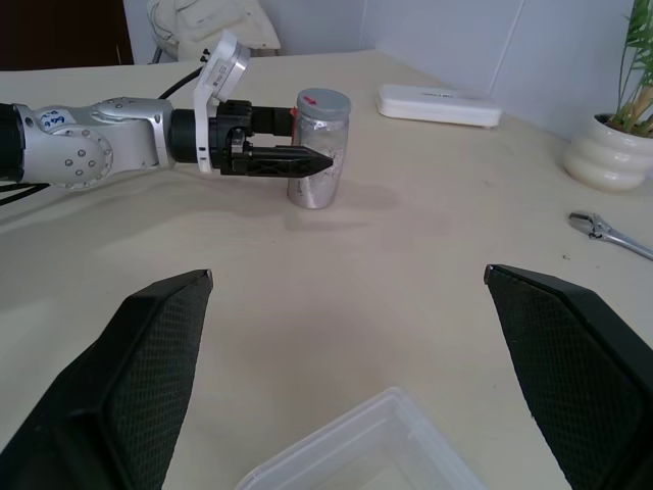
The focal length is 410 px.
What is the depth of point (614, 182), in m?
0.553
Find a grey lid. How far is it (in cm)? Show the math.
Position in the image: (322, 104)
Edge pixels: (297, 104), (350, 104)
Size in the image = 350 - 297 = 53 px
Physical size: about 5.0 cm
Distance = focal length * physical size / size in the image = 410 * 5.0 / 53 = 38.7 cm
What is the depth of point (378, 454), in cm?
23.7
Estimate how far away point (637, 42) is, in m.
0.508
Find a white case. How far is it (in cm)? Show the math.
Position in the image: (398, 104)
Edge pixels: (378, 98), (501, 111)
Size in the image = sqrt((501 - 378)^2 + (111 - 98)^2) = 124 px
Physical size: about 21.2 cm
Distance = focal length * physical size / size in the image = 410 * 21.2 / 124 = 70.1 cm
